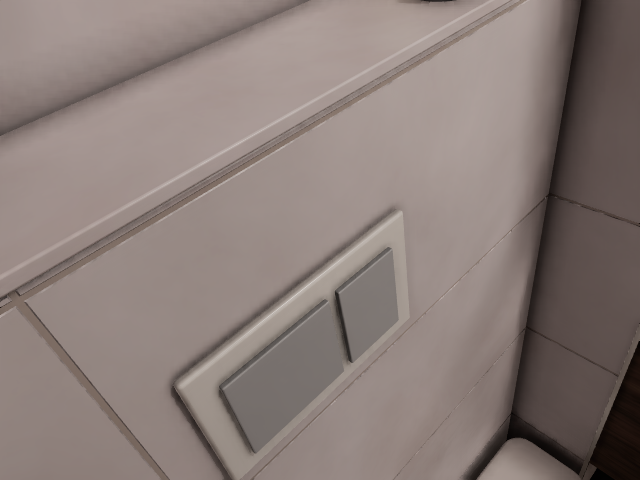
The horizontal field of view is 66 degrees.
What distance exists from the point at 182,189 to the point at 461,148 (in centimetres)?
30.5

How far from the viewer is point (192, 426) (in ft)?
1.232

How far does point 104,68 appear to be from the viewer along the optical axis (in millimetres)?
397

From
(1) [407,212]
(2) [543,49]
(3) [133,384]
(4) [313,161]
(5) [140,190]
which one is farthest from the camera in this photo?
(2) [543,49]

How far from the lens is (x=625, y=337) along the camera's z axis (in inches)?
29.36

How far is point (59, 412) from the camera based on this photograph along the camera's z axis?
28.9 cm

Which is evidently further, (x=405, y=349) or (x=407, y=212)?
(x=405, y=349)

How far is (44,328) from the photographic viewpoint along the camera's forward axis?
26.3 centimetres

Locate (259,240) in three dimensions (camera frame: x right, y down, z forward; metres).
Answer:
(-0.042, 0.000, 0.346)

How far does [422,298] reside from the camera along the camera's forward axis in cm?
55.9

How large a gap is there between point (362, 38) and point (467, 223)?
0.841 ft

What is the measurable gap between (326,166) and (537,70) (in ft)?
1.023

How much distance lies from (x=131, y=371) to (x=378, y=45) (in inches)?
11.55

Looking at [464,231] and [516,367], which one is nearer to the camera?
[464,231]

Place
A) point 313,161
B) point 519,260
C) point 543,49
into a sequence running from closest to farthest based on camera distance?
1. point 313,161
2. point 543,49
3. point 519,260

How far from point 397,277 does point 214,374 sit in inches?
8.11

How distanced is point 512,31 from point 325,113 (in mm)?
243

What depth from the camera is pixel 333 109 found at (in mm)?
345

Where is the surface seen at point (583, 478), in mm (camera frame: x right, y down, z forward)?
(574, 520, 1075)

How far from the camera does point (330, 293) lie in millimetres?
413

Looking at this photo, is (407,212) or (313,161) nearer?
(313,161)

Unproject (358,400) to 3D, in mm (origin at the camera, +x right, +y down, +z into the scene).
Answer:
(43, 179, 550)

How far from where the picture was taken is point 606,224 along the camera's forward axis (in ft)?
2.183
